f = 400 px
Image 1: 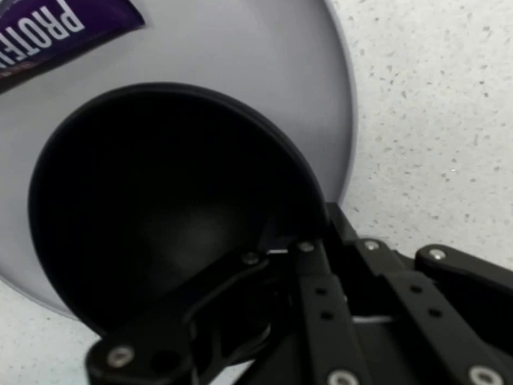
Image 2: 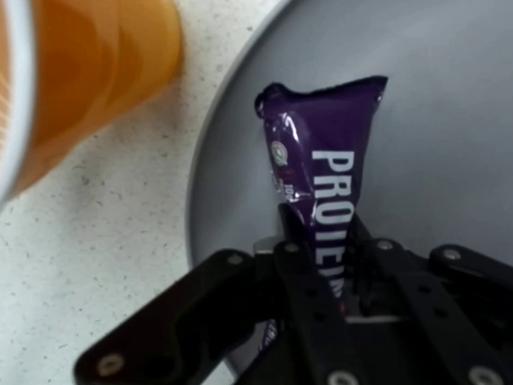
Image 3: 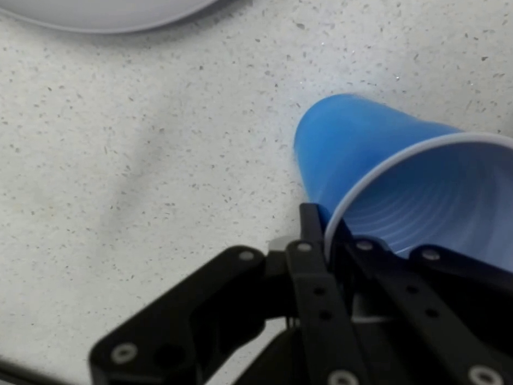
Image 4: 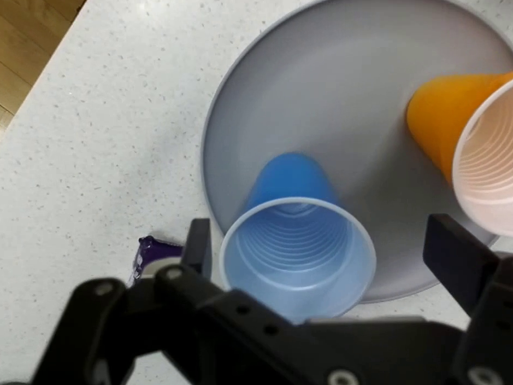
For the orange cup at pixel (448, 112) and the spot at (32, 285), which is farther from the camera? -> spot at (32, 285)
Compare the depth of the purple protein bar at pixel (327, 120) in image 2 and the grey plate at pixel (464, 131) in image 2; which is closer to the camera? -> purple protein bar
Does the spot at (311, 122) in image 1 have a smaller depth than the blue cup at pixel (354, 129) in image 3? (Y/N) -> N.
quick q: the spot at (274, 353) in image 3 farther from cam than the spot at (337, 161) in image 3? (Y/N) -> N.
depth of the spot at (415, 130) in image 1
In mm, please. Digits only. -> 216
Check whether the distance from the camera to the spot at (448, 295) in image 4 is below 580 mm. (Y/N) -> Y.
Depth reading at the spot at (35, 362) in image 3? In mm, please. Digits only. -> 373
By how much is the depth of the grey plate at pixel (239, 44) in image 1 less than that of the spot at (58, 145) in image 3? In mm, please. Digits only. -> 57
